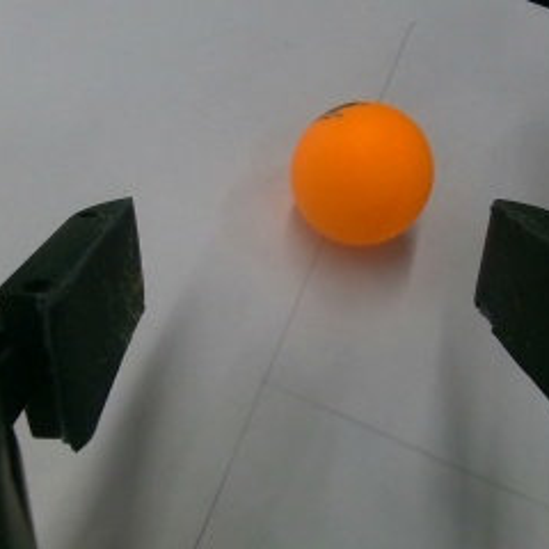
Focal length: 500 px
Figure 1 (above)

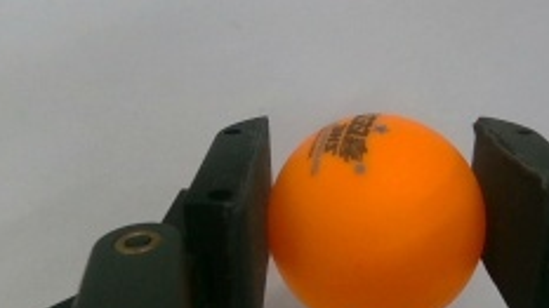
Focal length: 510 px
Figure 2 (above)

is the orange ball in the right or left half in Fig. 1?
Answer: right
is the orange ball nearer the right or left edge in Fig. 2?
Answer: right
